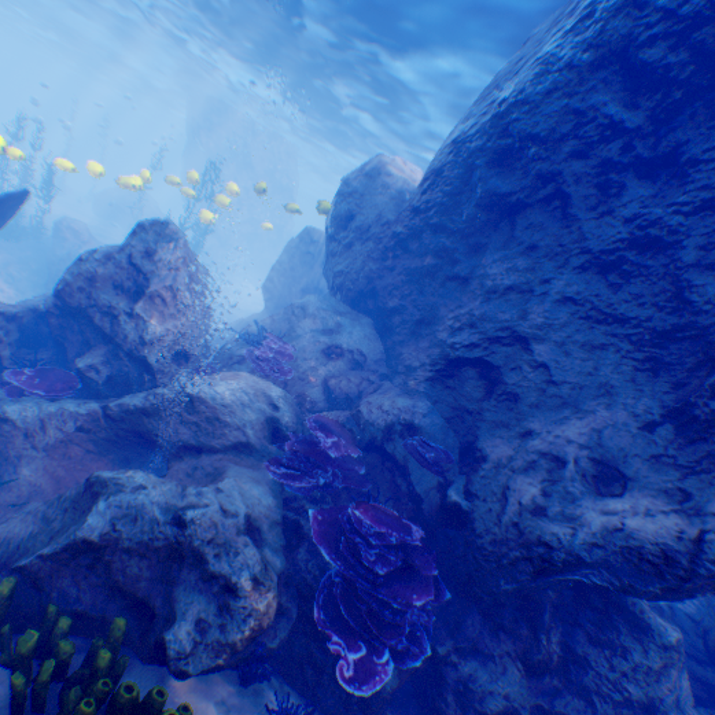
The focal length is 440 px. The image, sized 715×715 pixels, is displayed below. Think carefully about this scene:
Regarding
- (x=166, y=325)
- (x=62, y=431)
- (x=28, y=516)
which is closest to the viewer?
(x=28, y=516)

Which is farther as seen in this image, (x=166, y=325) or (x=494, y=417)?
(x=166, y=325)

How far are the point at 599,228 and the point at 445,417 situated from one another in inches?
140

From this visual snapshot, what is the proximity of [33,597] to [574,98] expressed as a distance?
9169 millimetres

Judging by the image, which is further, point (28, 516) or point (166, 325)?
point (166, 325)

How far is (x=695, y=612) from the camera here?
6.39m

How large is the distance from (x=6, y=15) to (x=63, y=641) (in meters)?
58.4

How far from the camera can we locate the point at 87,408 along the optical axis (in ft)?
23.3

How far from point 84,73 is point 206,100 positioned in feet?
111

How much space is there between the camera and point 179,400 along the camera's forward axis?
693cm

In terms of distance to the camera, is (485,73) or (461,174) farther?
(485,73)

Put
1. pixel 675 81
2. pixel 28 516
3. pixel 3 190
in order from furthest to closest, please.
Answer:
pixel 3 190 > pixel 675 81 > pixel 28 516

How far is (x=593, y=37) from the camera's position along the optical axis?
20.7 ft

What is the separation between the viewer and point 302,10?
1574 centimetres

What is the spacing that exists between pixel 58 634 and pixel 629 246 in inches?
313

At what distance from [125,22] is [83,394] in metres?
28.4

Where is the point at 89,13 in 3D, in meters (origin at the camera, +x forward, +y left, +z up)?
(27.76, 16.61, 21.17)

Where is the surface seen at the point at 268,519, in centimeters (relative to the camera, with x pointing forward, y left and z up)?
(579, 122, -221)

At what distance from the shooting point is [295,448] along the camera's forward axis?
22.1 ft

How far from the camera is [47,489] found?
21.4 ft

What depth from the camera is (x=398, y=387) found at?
336 inches

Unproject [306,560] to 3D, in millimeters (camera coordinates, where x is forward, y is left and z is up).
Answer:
(5638, 680, -2702)

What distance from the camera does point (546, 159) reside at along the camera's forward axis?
6931 millimetres
